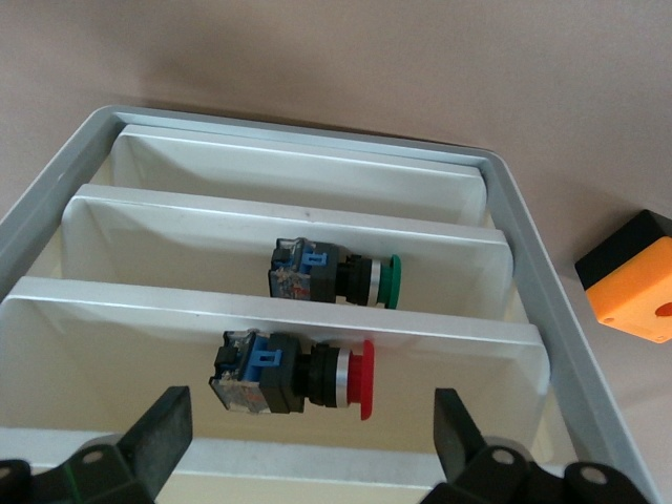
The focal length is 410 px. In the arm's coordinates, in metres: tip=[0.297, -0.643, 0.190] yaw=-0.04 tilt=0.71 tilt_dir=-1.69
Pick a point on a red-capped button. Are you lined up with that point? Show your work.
Red-capped button: pixel (295, 374)
Going straight down, the gripper lands at: (322, 323)
Error right in the picture ~ -0.013 m
Error up in the picture ~ -0.020 m
Picture right, in the arm's axes = (cos(yaw), sin(yaw)) = (cos(-0.04), sin(-0.04)) = (0.999, -0.040)
Picture up, in the arm's axes = (-sin(yaw), cos(yaw)) = (0.040, 0.999)
Move = error right * picture right + error up * picture up = -0.013 * (0.999, -0.040) + (-0.020) * (0.040, 0.999) = (-0.014, -0.019) m
New position = tip + move = (0.297, -0.643) + (-0.014, -0.019) = (0.283, -0.662) m
Length of the move = sqrt((-0.014)**2 + (-0.019)**2) = 0.024 m
Lined up (within 0.02 m)? 0.024 >= 0.02, so no
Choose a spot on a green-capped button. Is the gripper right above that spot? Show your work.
Green-capped button: pixel (336, 276)
Going straight down, the gripper lands at: (322, 323)
Error right in the picture ~ 0.003 m
Error up in the picture ~ -0.019 m (measured in the arm's xy plane; from this camera angle, the point appears above the landing spot)
Picture right, in the arm's axes = (cos(yaw), sin(yaw)) = (cos(-0.04), sin(-0.04)) = (0.999, -0.040)
Picture up, in the arm's axes = (-sin(yaw), cos(yaw)) = (0.040, 0.999)
Move = error right * picture right + error up * picture up = 0.003 * (0.999, -0.040) + (-0.019) * (0.040, 0.999) = (0.002, -0.019) m
New position = tip + move = (0.297, -0.643) + (0.002, -0.019) = (0.299, -0.662) m
Length of the move = sqrt(0.002**2 + (-0.019)**2) = 0.019 m
Lined up (within 0.02 m)? 0.019 < 0.02, so yes
